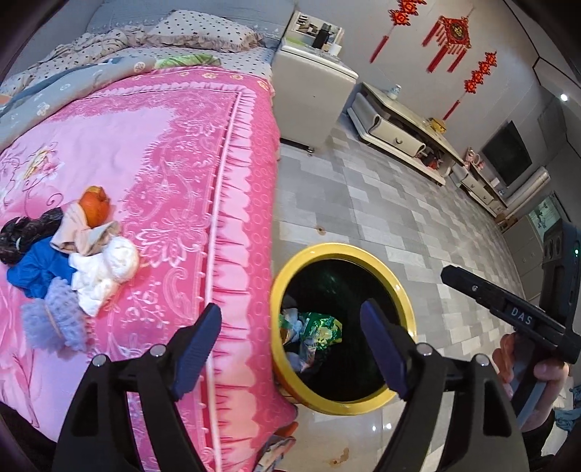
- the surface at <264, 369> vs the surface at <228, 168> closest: the surface at <264, 369>
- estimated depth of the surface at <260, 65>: 82.8 centimeters
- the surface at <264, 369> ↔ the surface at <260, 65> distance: 121.3 centimeters
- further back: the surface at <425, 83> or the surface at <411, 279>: the surface at <425, 83>
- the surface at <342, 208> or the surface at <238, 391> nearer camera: the surface at <238, 391>
